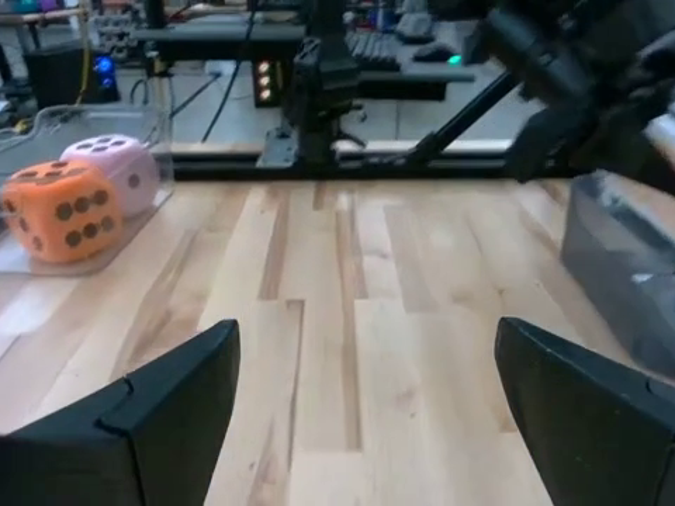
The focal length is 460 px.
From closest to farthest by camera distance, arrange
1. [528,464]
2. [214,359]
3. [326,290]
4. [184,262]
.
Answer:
[214,359]
[528,464]
[326,290]
[184,262]

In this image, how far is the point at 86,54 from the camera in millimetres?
3941

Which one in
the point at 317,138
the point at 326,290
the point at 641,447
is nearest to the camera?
the point at 641,447

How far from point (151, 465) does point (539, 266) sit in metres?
0.45

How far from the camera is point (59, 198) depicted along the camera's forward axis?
42.4cm

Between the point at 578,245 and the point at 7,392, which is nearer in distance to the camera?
the point at 7,392

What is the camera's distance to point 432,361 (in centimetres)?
34.0

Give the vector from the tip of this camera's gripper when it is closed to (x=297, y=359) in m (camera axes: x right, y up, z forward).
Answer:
(-0.039, -0.060, 0.233)

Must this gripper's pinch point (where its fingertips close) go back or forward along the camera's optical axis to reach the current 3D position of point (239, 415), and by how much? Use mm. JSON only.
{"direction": "forward", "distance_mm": 189}

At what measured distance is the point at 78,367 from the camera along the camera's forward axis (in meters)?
0.34

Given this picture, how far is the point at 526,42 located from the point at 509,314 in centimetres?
21.7

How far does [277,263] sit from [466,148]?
0.40m

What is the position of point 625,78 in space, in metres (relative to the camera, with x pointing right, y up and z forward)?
(0.198, 0.121, 0.316)

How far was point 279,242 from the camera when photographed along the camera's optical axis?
49.7cm

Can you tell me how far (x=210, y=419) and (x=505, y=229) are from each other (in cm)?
48.6

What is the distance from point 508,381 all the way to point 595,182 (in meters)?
0.43

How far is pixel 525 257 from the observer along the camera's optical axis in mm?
467

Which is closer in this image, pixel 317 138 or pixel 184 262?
pixel 184 262

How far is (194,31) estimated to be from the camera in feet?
3.42

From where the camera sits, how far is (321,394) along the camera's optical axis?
1.031ft

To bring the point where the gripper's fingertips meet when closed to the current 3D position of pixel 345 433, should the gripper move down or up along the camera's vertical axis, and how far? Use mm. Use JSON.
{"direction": "down", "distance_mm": 94}

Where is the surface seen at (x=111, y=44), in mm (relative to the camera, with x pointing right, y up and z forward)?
(-2341, 2164, 4667)

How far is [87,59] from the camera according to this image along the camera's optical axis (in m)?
4.05

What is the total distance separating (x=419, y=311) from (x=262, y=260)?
168 millimetres

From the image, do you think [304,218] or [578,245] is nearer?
[578,245]

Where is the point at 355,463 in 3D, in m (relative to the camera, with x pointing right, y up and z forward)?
(0.010, -0.125, 0.268)

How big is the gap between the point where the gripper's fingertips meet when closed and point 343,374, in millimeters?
231
